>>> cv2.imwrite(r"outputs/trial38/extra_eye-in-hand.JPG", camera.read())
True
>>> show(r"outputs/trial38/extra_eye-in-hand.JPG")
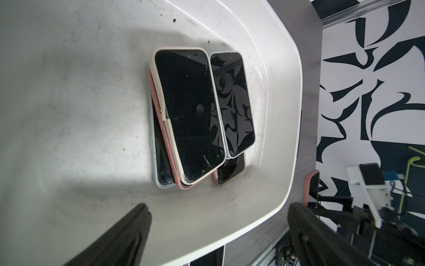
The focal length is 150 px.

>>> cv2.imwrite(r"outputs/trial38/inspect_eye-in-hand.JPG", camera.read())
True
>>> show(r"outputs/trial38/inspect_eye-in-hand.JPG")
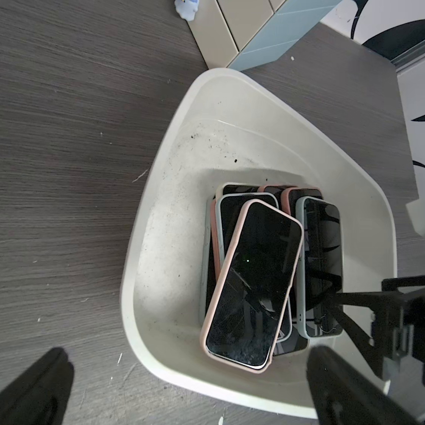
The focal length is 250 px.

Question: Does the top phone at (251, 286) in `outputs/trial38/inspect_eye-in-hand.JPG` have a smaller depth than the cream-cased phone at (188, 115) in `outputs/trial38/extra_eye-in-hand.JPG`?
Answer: Nope.

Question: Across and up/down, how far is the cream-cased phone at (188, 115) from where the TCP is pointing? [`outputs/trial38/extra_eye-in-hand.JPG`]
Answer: 3.0 cm to the left and 2.4 cm up.

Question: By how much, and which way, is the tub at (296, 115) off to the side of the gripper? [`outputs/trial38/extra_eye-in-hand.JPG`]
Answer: 15.3 cm to the right.

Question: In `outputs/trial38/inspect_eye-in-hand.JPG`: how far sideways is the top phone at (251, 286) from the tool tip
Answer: 6.6 cm to the right.

